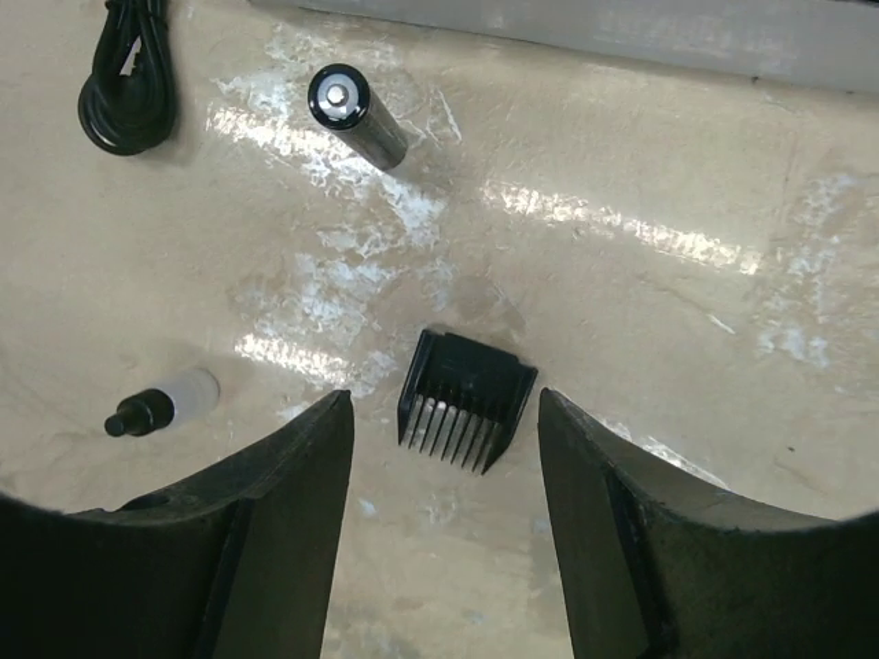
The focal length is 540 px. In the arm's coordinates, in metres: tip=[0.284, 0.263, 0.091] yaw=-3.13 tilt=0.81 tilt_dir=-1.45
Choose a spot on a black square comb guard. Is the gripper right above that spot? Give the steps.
Black square comb guard: at (469, 387)
Spot straight below the gripper: (466, 371)
Offset right in the picture ≈ 0.001 m
Offset up in the picture ≈ -0.006 m
Picture right, in the arm's axes = (cos(yaw), sin(yaw)) = (cos(-3.13), sin(-3.13)) = (-1.000, -0.012)
Picture up, in the arm's axes = (-sin(yaw), cos(yaw)) = (0.012, -1.000)
Move = offset right × picture right + offset up × picture up = 0.001 × (-1.000, -0.012) + (-0.006) × (0.012, -1.000) = (-0.001, 0.006) m
Target = tip + move = (0.284, 0.263) + (-0.001, 0.006) = (0.283, 0.269) m
Length of the move = √((-0.001)² + 0.006²) = 0.006 m
Lined up (within 0.02 m)? 0.006 < 0.02, so yes
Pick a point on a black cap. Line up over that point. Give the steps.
Black cap: at (144, 412)
Spot straight below the gripper: (466, 371)
Offset right in the picture ≈ -0.116 m
Offset up in the picture ≈ -0.013 m
Picture right, in the arm's axes = (cos(yaw), sin(yaw)) = (cos(-3.13), sin(-3.13)) = (-1.000, -0.012)
Picture up, in the arm's axes = (-sin(yaw), cos(yaw)) = (0.012, -1.000)
Move = offset right × picture right + offset up × picture up = -0.116 × (-1.000, -0.012) + (-0.013) × (0.012, -1.000) = (0.116, 0.014) m
Target = tip + move = (0.284, 0.263) + (0.116, 0.014) = (0.400, 0.277) m
Length of the move = √(0.116² + 0.014²) = 0.117 m
Already lined up (within 0.02 m)? 0.117 ≥ 0.02, so no
